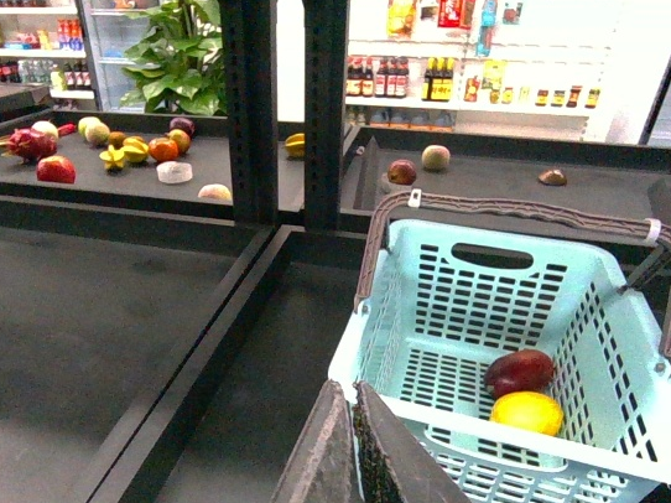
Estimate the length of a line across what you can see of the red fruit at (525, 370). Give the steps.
Real size ≈ 9.4 cm
Endpoints: (485, 378), (554, 366)
Size in pixels = √((554 - 485)² + (378 - 366)²) = 70 px
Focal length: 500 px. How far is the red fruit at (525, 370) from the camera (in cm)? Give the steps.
Depth = focal length · real size / size in pixels = 500 · 9.4 / 70 = 67.1 cm
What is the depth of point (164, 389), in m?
0.60
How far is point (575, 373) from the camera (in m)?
0.59
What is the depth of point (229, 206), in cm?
103.4
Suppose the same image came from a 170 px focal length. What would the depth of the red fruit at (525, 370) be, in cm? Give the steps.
Depth = focal length · real size / size in pixels = 170 · 9.4 / 70 = 22.8 cm
